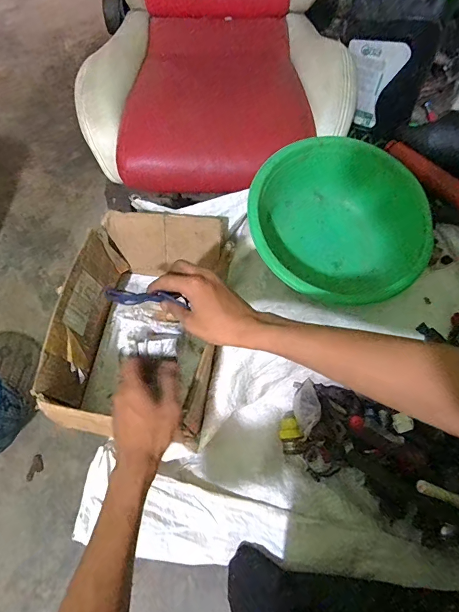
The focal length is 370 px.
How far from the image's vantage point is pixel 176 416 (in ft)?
1.376

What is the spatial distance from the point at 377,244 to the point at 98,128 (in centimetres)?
53.5

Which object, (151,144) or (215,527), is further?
(151,144)

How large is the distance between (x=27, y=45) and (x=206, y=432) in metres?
1.186

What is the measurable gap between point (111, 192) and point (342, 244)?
0.495 metres

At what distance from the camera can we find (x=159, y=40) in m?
0.795

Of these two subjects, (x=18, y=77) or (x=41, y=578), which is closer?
(x=41, y=578)

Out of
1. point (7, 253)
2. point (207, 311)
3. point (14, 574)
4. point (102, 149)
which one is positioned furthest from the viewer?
point (7, 253)

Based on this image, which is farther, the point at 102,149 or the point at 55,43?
the point at 55,43

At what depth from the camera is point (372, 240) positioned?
61.8cm

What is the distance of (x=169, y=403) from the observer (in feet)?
1.380

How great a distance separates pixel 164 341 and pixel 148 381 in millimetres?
256

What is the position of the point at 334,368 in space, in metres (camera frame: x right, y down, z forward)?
(0.098, 0.058, 0.350)

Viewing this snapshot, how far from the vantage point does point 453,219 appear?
0.625 meters

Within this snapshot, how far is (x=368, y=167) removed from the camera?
59.3 cm

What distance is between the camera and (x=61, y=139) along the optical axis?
3.013 ft

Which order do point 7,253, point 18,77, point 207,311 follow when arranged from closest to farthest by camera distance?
point 207,311 → point 7,253 → point 18,77

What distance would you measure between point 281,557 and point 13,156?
101.8 cm

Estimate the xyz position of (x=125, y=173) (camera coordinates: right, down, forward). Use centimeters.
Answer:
(-18.2, -23.2, 65.3)

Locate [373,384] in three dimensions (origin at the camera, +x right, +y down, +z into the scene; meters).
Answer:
(0.127, 0.069, 0.331)

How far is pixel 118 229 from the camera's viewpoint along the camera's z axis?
0.608m

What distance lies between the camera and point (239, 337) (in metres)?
0.389

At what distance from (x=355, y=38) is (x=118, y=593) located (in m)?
0.943
